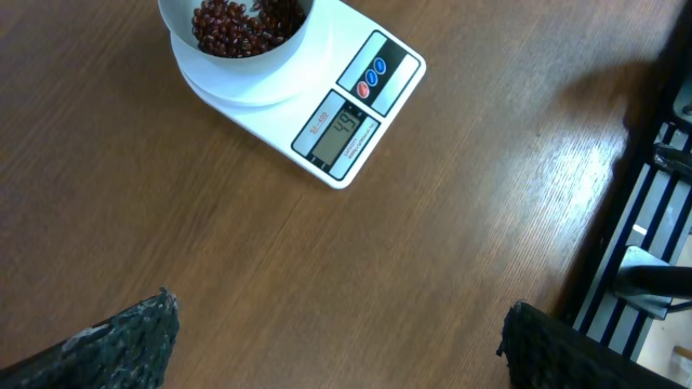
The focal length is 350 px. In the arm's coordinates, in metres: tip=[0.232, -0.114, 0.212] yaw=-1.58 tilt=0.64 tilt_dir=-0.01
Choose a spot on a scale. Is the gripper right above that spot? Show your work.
Scale: at (318, 104)
Spot straight below the gripper: (345, 277)
Offset right in the picture ≈ -0.026 m
Offset up in the picture ≈ 0.154 m
Picture right, in the arm's axes = (cos(yaw), sin(yaw)) = (cos(-1.58), sin(-1.58)) = (-0.009, -1.000)
Picture up, in the arm's axes = (-sin(yaw), cos(yaw)) = (1.000, -0.009)
Move = offset right · picture right + offset up · picture up = -0.026 · (-0.009, -1.000) + 0.154 · (1.000, -0.009) = (0.154, 0.025) m
Target = tip + move = (0.232, -0.114) + (0.154, 0.025) = (0.386, -0.089) m
Length of the move = √(0.154² + 0.025²) = 0.156 m
Lined up (within 0.02 m)? 0.156 ≥ 0.02, so no
